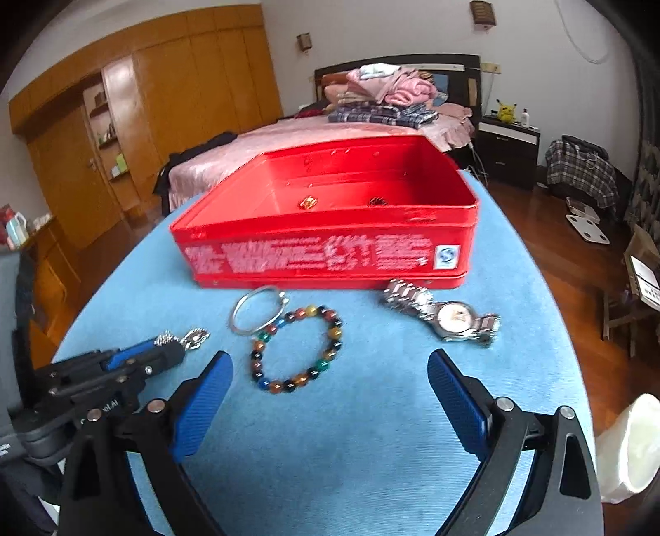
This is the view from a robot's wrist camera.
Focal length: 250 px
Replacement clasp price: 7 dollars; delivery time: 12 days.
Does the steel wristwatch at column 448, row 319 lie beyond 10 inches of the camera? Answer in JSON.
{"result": false}
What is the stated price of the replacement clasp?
The stated price of the replacement clasp is 7 dollars.
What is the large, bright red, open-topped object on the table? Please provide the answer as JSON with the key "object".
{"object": "plastic box"}
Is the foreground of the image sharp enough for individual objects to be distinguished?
Yes, the objects in the foreground are reasonably sharp and easy to distinguish.
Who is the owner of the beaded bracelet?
The photo cannot show that.
